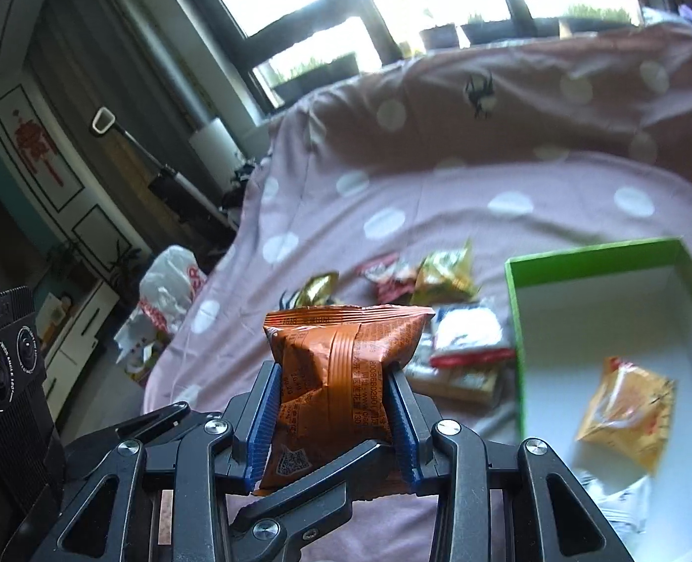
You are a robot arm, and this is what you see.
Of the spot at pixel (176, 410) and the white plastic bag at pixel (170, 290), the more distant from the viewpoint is the white plastic bag at pixel (170, 290).
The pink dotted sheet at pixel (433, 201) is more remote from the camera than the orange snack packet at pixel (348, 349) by 14.4 in.
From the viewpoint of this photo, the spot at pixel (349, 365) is 4.1 in away.
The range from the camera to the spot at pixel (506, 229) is 14.3 in.
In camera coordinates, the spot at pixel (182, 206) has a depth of 52.3 in.
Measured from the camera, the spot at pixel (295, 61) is 45.9 in away.
